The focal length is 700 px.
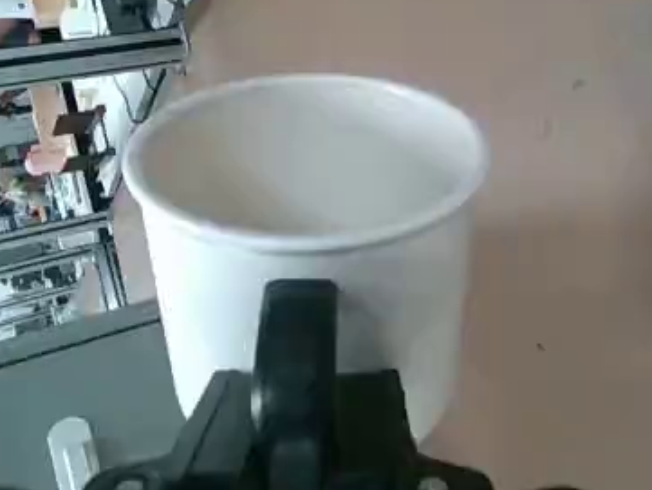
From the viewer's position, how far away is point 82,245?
9.141 ft

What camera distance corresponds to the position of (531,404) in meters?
0.440

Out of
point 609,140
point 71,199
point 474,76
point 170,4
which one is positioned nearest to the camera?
point 609,140

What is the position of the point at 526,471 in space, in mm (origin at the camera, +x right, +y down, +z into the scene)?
(131, 146, 463)

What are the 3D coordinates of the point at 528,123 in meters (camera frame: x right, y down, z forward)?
(0.111, -0.067, 0.377)

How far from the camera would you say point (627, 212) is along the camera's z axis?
33.1 centimetres

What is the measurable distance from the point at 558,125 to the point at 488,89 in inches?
2.30

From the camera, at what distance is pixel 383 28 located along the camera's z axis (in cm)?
48.5

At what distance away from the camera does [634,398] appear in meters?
0.359

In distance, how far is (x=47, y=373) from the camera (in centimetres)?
54.5

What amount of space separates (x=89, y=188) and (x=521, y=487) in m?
2.381

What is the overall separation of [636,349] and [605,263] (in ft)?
0.149

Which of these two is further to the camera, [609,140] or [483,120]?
[483,120]

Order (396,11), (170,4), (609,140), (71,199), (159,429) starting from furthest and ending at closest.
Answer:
(71,199) > (170,4) > (159,429) > (396,11) > (609,140)

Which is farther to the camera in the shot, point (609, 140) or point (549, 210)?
point (549, 210)

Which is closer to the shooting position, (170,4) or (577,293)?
(577,293)

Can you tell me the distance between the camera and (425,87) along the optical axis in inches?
17.98

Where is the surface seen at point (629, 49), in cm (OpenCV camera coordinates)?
(13.7, -8.8, 30.4)

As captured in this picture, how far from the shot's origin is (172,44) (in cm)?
92.8

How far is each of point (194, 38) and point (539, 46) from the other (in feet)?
2.055

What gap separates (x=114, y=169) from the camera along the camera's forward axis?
1762 millimetres

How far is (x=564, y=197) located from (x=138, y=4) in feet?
2.827

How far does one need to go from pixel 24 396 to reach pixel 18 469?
1.98 inches
